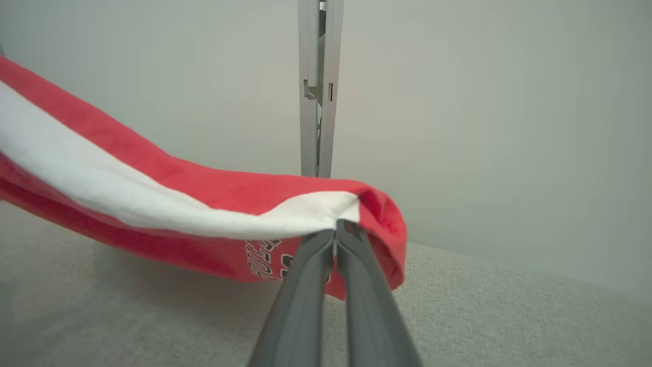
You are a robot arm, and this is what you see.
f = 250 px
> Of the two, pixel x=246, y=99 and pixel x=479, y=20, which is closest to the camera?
Pixel x=479, y=20
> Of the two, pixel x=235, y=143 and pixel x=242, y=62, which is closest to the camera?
Pixel x=242, y=62
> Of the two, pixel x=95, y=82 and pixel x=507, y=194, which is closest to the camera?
Pixel x=507, y=194
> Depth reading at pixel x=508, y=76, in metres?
0.42 m
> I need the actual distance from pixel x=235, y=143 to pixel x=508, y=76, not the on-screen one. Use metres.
0.60 m
